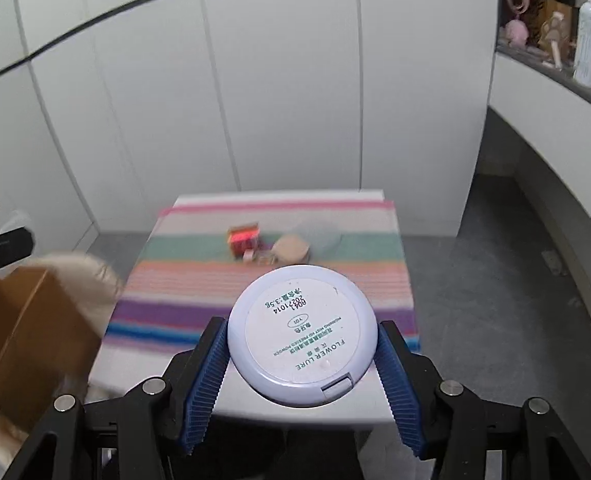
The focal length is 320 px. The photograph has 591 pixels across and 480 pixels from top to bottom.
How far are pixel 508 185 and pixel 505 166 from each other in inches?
4.86

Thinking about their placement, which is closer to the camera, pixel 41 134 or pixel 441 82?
pixel 441 82

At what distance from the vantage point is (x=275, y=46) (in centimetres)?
82.5

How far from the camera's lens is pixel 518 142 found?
4.562 ft

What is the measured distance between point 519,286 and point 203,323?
3.719ft

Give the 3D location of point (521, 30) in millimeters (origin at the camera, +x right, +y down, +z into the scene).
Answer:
(795, -748, 710)

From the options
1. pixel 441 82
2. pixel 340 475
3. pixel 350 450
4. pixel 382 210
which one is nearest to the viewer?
pixel 340 475

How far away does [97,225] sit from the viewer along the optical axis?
146.2cm

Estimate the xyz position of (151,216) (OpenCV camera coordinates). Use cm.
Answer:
(-67.0, -11.0, 136.8)

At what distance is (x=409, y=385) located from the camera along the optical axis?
7.4 centimetres

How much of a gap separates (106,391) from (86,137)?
3.683 feet

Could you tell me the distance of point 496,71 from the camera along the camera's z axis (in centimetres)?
72.7

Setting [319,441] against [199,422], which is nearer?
[199,422]

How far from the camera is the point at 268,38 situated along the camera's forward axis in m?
0.806

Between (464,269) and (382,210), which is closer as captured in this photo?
(382,210)

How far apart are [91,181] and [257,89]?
0.938 metres

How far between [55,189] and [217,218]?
104.7cm

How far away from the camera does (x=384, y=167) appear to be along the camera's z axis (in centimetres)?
106.5

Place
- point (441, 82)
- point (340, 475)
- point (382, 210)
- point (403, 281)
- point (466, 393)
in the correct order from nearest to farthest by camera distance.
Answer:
point (466, 393), point (340, 475), point (403, 281), point (382, 210), point (441, 82)

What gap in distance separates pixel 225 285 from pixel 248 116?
0.655 metres

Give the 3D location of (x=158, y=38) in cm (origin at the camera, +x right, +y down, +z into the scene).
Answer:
(-44.8, -66.2, 81.2)

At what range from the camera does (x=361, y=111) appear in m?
0.938

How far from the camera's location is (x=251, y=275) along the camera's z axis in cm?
58.5
